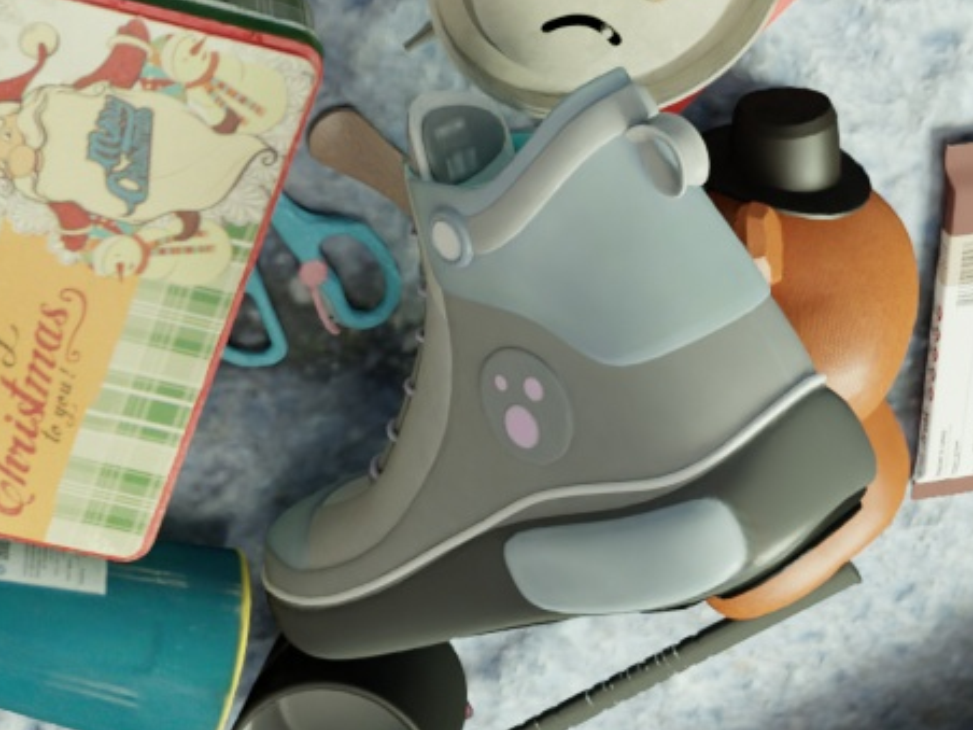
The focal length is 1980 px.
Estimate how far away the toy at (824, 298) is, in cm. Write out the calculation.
Opposite edges: (797, 86), (800, 600)
Real span ≈ 16.9 cm
Span in pixels = sqrt((800 - 797)^2 + (600 - 86)^2) = 514 px
Depth = focal length * real span / span in pixels = 1980 * 16.9 / 514 = 65.1 cm
